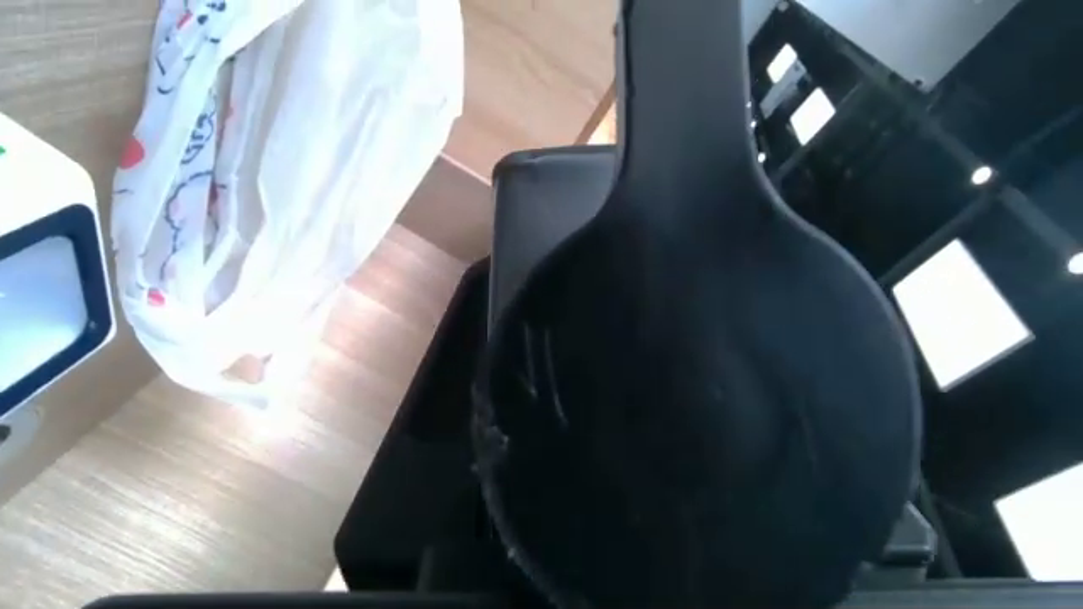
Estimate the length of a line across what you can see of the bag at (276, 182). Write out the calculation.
Actual size ≈ 19.8 cm
Opposite edges: (130, 143), (396, 215)
Size in the image = √((396 - 130)² + (215 - 143)²) = 276 px
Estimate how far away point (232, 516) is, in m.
0.490
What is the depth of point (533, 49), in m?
0.736
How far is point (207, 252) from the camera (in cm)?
48.5
